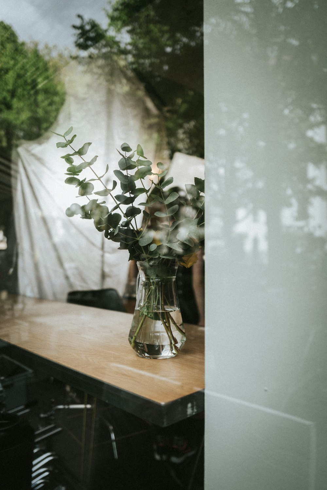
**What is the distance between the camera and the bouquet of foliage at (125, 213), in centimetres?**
approximately 114.9 centimetres

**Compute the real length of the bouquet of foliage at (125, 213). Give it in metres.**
approximately 0.589 metres

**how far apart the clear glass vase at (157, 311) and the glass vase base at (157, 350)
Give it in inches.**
approximately 3.7 inches

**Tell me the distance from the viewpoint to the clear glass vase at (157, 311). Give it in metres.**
approximately 1.115 metres

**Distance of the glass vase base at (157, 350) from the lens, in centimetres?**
approximately 111.8 centimetres

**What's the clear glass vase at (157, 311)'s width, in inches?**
approximately 4.3 inches

